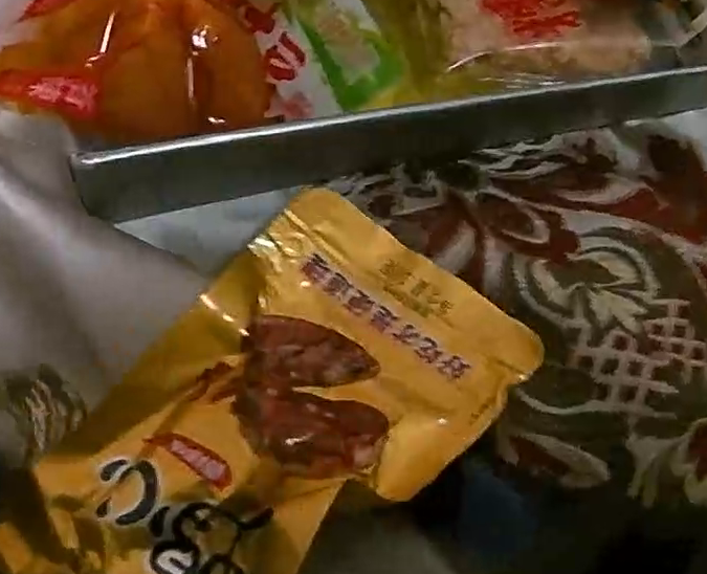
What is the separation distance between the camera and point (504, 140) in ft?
0.649

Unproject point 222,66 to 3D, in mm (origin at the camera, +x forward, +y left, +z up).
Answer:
(169, 29, 50)

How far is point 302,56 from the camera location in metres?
0.187

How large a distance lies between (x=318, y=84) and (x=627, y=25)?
0.308ft

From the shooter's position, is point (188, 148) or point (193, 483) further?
point (188, 148)

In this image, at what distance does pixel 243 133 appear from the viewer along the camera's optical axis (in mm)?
159

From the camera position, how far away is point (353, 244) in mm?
153

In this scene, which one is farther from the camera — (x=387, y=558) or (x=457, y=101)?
(x=457, y=101)

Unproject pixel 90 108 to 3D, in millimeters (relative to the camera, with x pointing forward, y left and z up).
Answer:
(144, 51, 35)

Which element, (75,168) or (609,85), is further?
(609,85)

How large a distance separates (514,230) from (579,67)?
0.050 meters

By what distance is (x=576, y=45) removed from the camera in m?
0.196

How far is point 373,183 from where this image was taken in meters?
0.185

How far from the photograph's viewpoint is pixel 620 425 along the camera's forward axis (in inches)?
6.34

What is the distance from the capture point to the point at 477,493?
0.126 m

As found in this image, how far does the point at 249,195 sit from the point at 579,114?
9.1cm

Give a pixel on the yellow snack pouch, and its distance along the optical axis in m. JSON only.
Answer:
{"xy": [281, 421], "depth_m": 0.136}

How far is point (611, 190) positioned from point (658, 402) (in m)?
0.061
